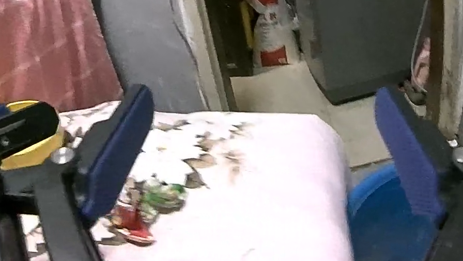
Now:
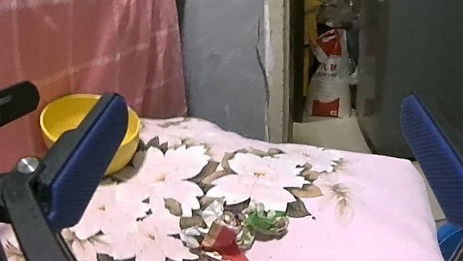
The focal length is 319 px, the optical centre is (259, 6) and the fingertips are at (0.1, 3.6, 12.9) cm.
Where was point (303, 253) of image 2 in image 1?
[198, 223]
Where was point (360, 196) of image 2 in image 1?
[254, 161]
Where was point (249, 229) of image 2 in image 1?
[149, 204]
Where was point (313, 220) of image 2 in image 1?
[208, 190]
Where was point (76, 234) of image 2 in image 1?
[23, 229]
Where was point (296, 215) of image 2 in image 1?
[193, 186]
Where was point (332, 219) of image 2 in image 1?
[224, 187]
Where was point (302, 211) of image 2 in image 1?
[198, 181]
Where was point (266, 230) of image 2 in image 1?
[163, 204]
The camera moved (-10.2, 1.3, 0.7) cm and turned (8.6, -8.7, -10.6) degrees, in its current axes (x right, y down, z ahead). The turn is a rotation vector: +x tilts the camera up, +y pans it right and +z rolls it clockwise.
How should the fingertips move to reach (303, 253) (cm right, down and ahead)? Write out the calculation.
In image 1: (198, 223)
Lens distortion: too large to triangulate
Depth by eye ≈ 21.7 cm
Right of the camera ≈ 3.8 cm
Down from the camera ≈ 21.8 cm
From the fingertips = (right, down, depth) − fingertips = (3.8, 21.8, 21.7) − (0.1, 3.6, 12.9) = (3.7, 18.2, 8.8) cm
Between the fingers? no
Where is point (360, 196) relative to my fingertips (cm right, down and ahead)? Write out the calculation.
In image 1: (254, 161)
Lens distortion: too large to triangulate
Depth by eye ≈ 28.3 cm
Right of the camera ≈ 10.7 cm
Down from the camera ≈ 20.1 cm
From the fingertips = (right, down, depth) − fingertips = (10.7, 20.1, 28.3) − (0.1, 3.6, 12.9) = (10.6, 16.5, 15.4) cm
Between the fingers? no
